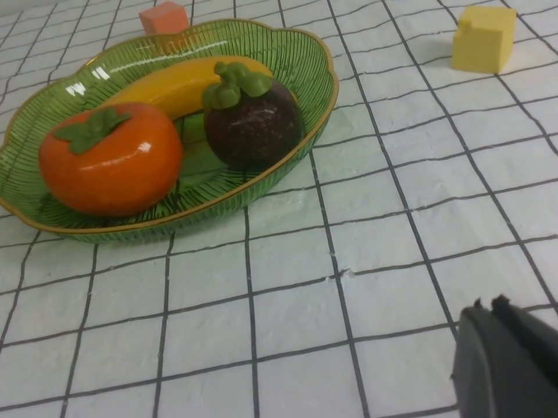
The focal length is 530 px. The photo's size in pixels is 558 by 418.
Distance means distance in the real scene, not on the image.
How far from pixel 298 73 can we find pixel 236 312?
0.733 feet

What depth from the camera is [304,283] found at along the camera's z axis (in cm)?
28.2

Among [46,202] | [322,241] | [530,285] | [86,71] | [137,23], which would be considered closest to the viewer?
[530,285]

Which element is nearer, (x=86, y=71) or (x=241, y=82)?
(x=241, y=82)

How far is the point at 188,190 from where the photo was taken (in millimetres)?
363

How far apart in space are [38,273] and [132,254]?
0.203ft

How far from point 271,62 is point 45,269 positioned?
0.24 m

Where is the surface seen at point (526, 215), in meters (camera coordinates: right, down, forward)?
(0.134, 0.004, 0.284)

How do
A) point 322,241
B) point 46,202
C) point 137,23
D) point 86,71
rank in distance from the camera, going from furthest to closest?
point 137,23 > point 86,71 > point 46,202 > point 322,241

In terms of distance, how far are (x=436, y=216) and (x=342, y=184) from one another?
0.07 meters

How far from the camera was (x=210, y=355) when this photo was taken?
10.34 inches

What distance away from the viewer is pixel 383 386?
23.2 centimetres

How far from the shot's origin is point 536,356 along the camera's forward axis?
0.282ft

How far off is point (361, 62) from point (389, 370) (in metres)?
0.28

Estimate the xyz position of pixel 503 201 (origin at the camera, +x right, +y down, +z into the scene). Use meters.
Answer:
(0.125, -0.004, 0.295)

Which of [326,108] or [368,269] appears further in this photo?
[326,108]

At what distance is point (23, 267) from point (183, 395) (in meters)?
0.16

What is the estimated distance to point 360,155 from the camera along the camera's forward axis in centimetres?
35.3

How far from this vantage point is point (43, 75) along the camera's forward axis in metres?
0.56

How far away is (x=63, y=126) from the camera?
0.34 metres

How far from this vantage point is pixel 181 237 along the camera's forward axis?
329 mm

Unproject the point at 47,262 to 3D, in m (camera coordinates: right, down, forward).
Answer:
(-0.147, 0.034, 0.337)

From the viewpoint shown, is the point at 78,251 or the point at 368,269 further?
the point at 78,251
